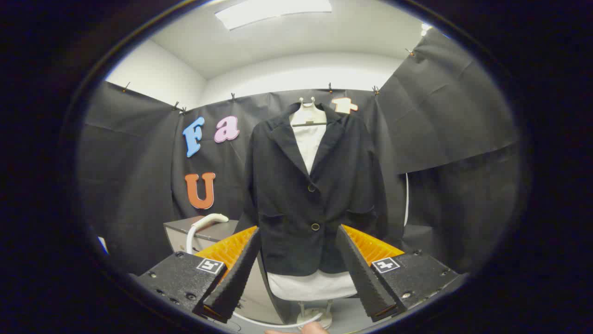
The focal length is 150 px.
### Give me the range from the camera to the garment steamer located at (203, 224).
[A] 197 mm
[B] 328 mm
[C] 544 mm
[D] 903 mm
[C]

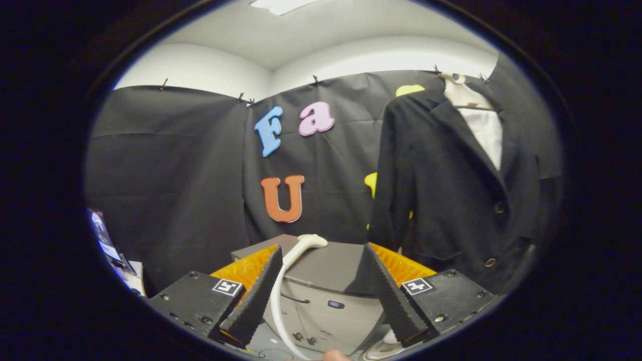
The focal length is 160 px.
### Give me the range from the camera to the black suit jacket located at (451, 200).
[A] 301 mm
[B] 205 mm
[B]

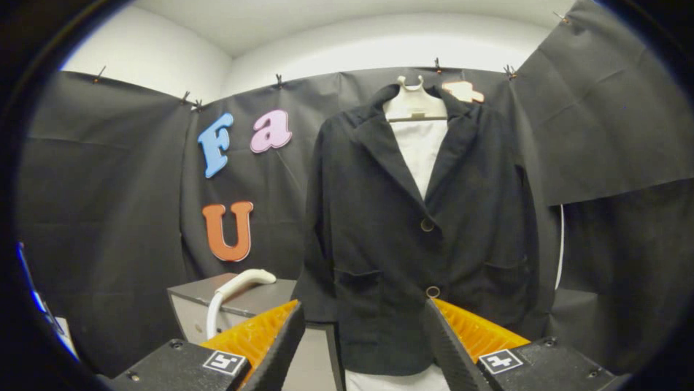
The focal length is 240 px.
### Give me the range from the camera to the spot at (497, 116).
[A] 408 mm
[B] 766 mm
[A]

